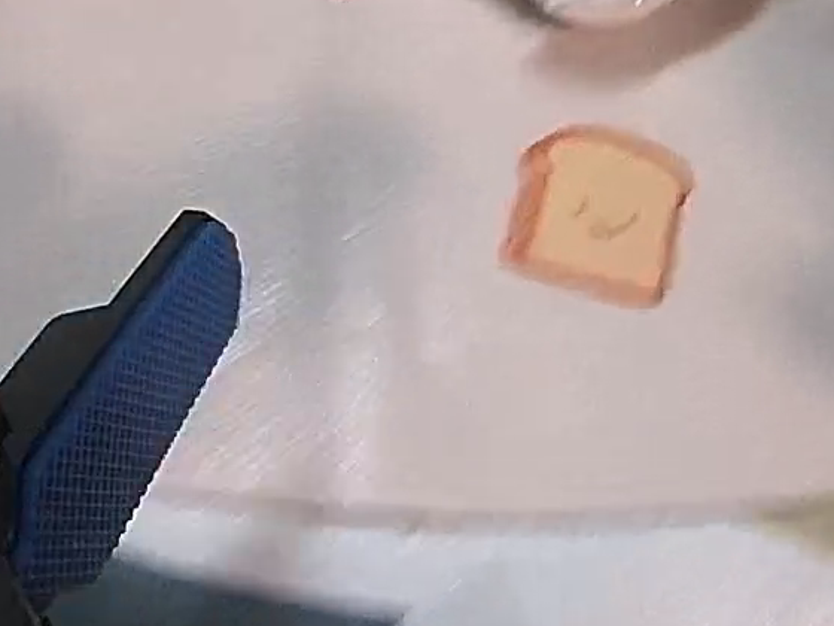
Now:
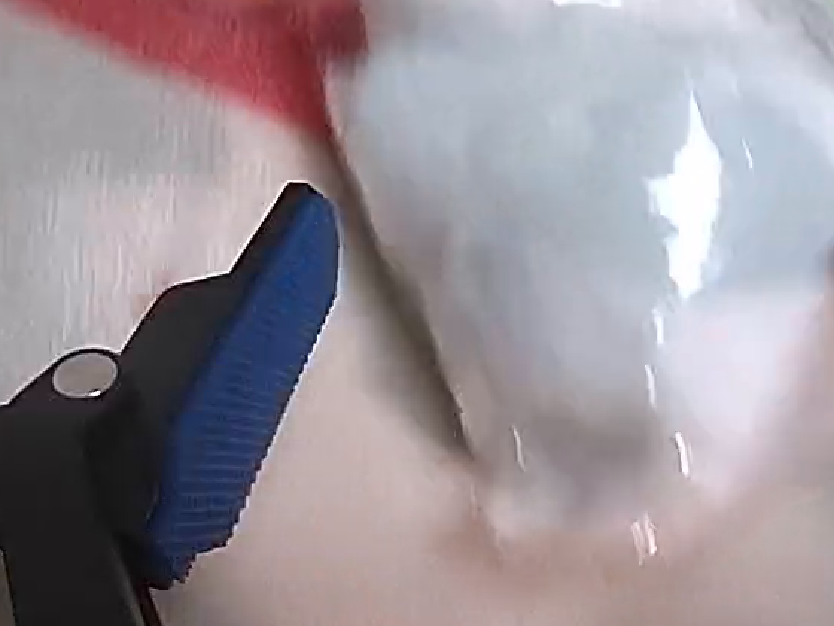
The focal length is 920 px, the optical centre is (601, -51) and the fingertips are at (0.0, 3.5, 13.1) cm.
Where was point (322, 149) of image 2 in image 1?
out of view
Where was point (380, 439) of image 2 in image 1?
[479, 15]
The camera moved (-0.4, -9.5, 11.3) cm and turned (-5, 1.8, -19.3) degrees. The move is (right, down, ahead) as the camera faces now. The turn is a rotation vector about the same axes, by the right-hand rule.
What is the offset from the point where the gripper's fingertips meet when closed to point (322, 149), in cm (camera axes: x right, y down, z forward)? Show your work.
In image 1: out of view, so can't triangulate
Depth ≈ 15.5 cm
Right of the camera ≈ -5.0 cm
Down from the camera ≈ 3.6 cm
From the fingertips = (right, down, depth) - fingertips = (-5.0, 3.6, 15.5) - (0.0, 3.5, 13.1) = (-5.0, 0.1, 2.4) cm
Between the fingers? no
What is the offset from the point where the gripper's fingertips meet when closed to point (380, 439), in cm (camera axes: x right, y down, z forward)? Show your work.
In image 1: (479, 15)
Lens distortion: too large to triangulate
Depth ≈ 13.1 cm
Right of the camera ≈ -3.6 cm
Down from the camera ≈ 8.0 cm
From the fingertips = (right, down, depth) - fingertips = (-3.6, 8.0, 13.1) - (0.0, 3.5, 13.1) = (-3.6, 4.5, 0.0) cm
Between the fingers? no
